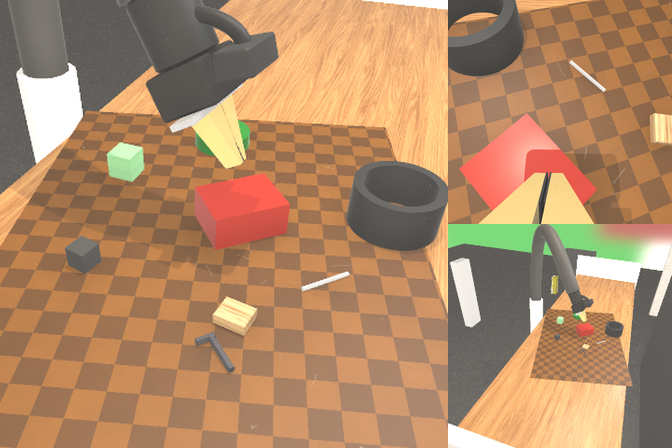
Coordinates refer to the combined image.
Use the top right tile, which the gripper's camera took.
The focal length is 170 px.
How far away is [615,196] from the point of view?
160 mm

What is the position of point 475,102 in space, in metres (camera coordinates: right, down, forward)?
(-0.085, -0.010, 0.184)

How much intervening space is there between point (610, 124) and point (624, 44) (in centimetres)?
10.5

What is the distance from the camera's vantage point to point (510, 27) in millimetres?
163

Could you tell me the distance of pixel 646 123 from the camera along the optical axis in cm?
18.1

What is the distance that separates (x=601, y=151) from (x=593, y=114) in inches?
1.57

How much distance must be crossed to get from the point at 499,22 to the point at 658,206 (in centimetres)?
22.1

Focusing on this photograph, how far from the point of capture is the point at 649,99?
0.190m

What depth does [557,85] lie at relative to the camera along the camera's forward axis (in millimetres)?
192

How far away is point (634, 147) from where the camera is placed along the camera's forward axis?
0.570ft

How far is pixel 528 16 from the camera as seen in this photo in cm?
21.9

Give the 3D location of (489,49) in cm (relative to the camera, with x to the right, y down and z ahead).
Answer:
(-6.2, -5.6, 16.1)

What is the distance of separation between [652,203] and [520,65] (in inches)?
7.65

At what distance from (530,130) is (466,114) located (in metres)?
0.081

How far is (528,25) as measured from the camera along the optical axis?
0.214 m

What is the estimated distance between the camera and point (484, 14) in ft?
0.714

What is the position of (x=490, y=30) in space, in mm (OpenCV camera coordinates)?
(-58, -69, 153)
